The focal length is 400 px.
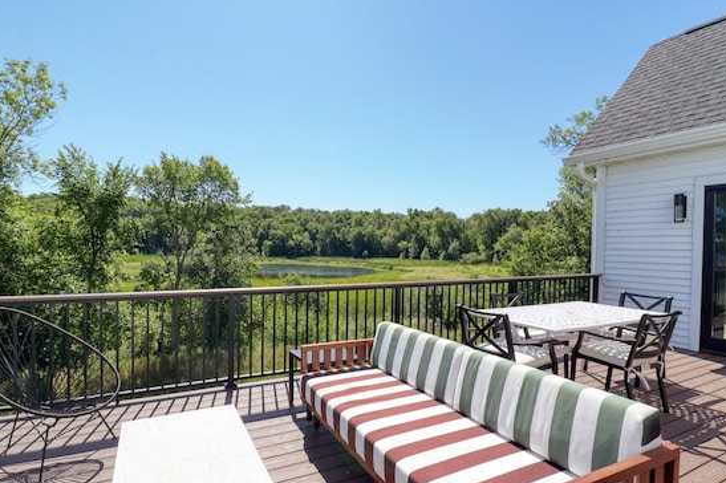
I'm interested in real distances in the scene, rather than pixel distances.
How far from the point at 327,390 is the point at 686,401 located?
3.10 meters

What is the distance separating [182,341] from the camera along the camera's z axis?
14.8 m

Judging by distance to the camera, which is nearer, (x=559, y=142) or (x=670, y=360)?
(x=670, y=360)

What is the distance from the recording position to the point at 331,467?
2334 mm

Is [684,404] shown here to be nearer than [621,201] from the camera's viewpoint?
Yes

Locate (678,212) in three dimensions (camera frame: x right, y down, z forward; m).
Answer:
(4.08, -0.36, 5.31)

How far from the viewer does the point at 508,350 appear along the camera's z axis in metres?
3.10

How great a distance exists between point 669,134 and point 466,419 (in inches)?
198

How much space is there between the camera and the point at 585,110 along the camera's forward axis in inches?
608

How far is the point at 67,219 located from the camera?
42.7ft

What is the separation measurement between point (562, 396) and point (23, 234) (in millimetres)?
14785

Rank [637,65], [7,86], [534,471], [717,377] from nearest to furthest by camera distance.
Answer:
[534,471], [717,377], [637,65], [7,86]

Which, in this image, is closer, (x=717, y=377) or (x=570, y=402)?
(x=570, y=402)

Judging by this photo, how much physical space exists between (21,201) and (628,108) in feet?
51.6

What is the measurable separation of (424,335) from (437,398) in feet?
1.53

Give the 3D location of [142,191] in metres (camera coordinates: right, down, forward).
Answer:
(-9.71, -2.16, 17.41)

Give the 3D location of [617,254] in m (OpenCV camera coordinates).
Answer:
(3.81, 0.20, 6.10)

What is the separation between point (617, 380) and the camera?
3971mm

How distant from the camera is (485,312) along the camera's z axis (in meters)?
3.42

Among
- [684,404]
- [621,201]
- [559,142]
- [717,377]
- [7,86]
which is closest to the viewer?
[684,404]

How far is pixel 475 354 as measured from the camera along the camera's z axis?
226 cm

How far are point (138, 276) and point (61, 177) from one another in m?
4.90

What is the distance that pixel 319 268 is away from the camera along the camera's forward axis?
111 ft
